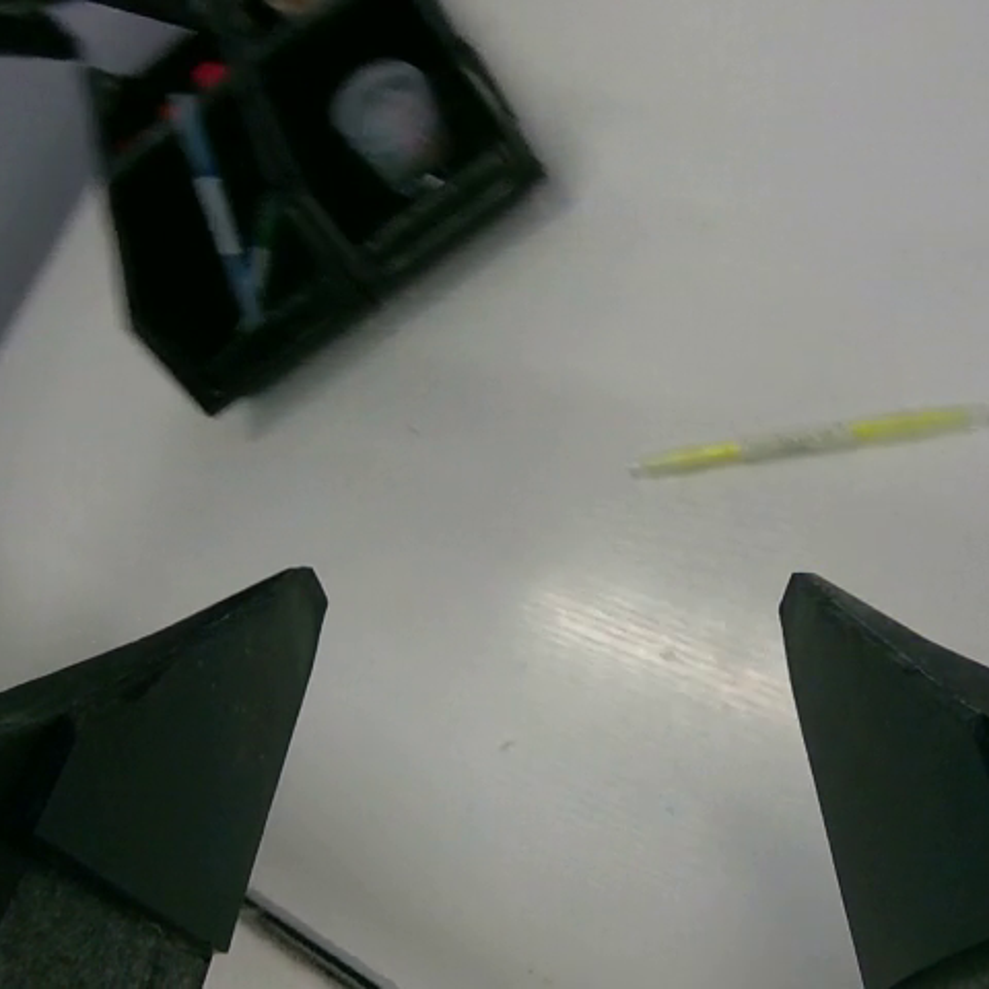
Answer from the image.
Only counting the approach direction, the yellow pen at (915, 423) is forward of the fingertip plane by 155 millimeters.
Lining my fingers up with the yellow pen takes a sideways move of 144 millimeters right.
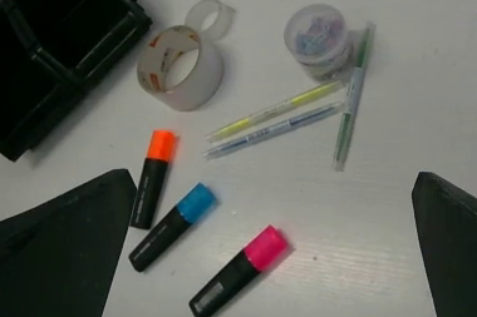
Only counting the approach direction, the green pen at (355, 88) is forward of the fingertip plane by 241 millimeters.
Lining my fingers up with the tape roll at (182, 40) takes a sideways move of 118 millimeters left.
